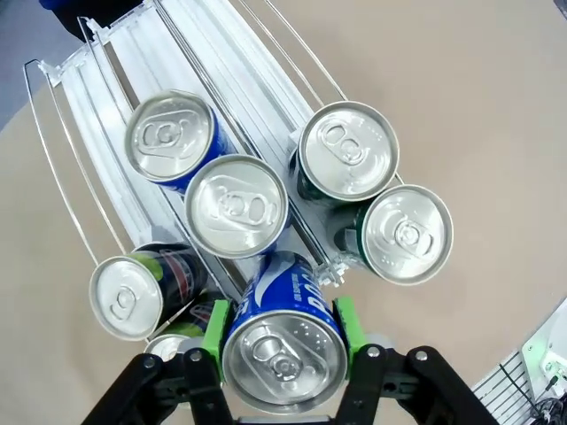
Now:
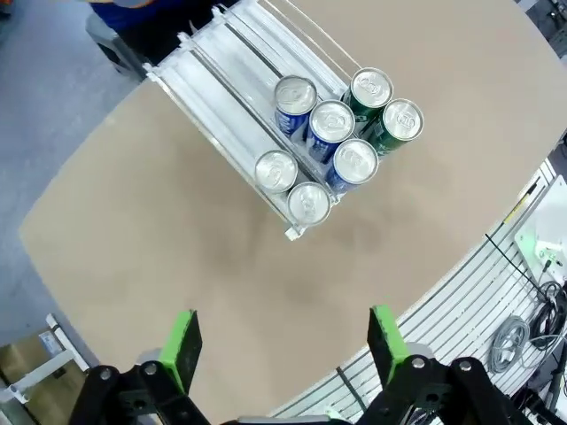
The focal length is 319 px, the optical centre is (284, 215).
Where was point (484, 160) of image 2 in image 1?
[517, 267]
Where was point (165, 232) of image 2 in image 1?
[42, 301]
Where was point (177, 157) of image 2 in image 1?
[59, 202]
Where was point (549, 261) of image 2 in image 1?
[556, 377]
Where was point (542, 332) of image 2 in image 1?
out of view
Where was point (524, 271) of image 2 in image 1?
[521, 384]
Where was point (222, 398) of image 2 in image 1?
out of view
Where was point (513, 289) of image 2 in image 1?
[504, 404]
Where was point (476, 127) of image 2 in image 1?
[516, 215]
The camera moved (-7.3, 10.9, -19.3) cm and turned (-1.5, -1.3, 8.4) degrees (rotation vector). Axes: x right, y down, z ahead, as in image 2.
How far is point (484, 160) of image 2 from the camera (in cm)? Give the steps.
Same point in image 1: (517, 267)
Lens distortion: too large to triangulate
Depth by eye ≈ 48.9 cm
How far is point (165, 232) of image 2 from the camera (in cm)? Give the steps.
Same point in image 1: (42, 301)
Lens distortion: too large to triangulate
Depth by eye ≈ 50.0 cm
